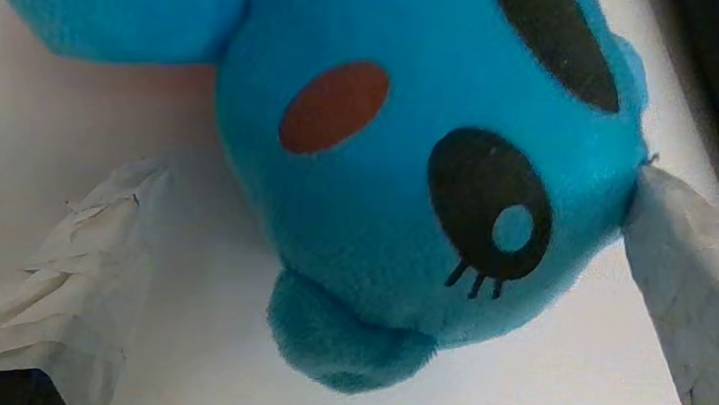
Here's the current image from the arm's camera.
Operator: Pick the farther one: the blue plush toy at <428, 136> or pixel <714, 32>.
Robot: Pixel <714, 32>
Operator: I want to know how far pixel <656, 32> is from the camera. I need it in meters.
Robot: 0.30 m
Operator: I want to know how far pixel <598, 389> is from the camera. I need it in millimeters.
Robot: 207 mm
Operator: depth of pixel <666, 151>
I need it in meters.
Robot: 0.28 m
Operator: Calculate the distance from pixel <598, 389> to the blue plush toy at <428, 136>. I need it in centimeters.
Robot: 14 cm
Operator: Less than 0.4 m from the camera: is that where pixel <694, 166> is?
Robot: Yep
